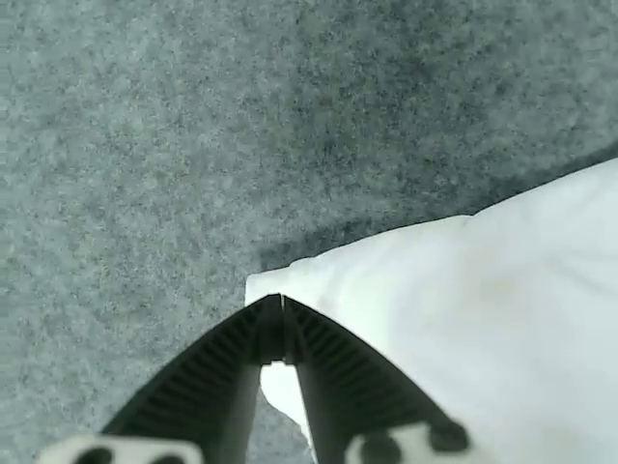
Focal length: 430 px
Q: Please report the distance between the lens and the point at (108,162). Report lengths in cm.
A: Around 19.2cm.
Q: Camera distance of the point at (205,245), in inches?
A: I'd say 7.5in.
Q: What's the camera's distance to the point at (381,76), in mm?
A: It's 173mm away.
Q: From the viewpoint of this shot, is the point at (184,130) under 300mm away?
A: yes
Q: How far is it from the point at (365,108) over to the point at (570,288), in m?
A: The distance is about 0.109m.
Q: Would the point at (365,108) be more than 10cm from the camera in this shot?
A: yes
